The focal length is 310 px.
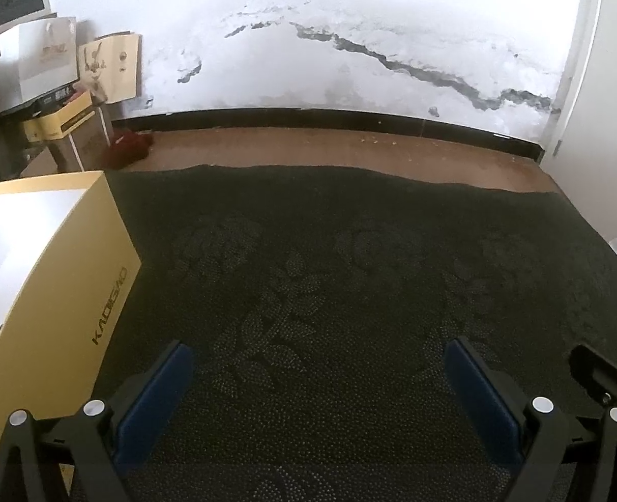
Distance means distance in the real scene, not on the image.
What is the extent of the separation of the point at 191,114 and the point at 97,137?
0.491 m

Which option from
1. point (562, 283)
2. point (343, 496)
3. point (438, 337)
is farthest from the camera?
point (562, 283)

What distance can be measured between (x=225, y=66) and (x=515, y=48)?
56.99 inches

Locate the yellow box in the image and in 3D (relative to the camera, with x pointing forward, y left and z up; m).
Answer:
(60, 279), at (0.154, 0.160, -0.018)

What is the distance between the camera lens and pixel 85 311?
0.182m

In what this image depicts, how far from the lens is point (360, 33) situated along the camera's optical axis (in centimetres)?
113.2

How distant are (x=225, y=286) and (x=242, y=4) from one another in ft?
4.461

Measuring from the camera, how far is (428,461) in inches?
6.55

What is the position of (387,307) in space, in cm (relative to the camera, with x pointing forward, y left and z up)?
(25.6, -6.7, -4.8)

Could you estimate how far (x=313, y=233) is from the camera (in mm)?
315

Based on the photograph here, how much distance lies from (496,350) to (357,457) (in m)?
0.149

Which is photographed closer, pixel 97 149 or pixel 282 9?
pixel 282 9

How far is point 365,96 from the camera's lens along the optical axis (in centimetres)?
135.3

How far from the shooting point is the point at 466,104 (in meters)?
1.328

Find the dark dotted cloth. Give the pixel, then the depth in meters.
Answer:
(340,279), 0.276 meters

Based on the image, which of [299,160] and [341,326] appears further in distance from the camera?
[299,160]

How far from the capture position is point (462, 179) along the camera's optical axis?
1238 millimetres

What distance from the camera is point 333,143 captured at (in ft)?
4.515

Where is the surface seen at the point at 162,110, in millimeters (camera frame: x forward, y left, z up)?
(1379, 761, 727)
